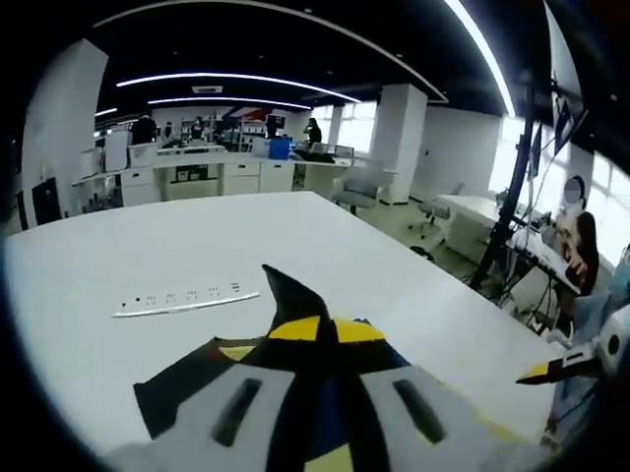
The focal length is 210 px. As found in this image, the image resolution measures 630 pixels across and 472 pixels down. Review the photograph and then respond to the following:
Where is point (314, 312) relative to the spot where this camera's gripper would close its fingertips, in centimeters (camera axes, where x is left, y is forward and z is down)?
(0.4, 0.0, 0.0)

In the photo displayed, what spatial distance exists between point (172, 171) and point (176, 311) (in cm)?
417.2

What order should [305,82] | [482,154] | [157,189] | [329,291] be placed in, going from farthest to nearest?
[305,82] → [482,154] → [157,189] → [329,291]

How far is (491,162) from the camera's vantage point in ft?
10.025

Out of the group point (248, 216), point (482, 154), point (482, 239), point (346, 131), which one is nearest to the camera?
point (248, 216)

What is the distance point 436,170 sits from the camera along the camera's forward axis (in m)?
4.112

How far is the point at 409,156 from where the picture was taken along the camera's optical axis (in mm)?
3809

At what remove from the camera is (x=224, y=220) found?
0.575 metres

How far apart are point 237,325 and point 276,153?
224.4 cm

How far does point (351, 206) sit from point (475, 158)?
3184mm

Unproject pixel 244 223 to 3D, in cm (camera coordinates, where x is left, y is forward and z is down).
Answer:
(23.6, 58.2, -2.5)

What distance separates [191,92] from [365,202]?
5450mm

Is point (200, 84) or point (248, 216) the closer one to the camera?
point (248, 216)

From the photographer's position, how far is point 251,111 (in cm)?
505.8

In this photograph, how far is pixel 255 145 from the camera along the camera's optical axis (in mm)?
2404

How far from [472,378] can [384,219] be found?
2976 mm

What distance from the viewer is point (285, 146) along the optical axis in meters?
2.179

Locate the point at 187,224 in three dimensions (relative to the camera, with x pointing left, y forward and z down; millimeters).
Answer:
(402, 513, -22)

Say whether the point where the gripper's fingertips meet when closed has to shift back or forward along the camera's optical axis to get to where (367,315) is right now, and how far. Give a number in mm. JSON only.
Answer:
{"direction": "forward", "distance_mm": 204}

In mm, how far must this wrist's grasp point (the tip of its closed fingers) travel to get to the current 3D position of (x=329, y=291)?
255

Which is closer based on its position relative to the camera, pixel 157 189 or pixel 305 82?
pixel 157 189

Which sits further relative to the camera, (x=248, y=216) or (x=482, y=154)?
(x=482, y=154)

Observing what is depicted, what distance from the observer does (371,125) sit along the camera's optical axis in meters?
4.666

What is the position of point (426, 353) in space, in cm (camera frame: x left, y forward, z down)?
(-15.7, 25.3, 18.8)

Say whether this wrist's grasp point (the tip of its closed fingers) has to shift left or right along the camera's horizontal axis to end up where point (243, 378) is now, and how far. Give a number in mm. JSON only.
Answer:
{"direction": "left", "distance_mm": 26}

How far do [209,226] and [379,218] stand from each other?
2.801m

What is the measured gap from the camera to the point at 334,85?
419.1 cm
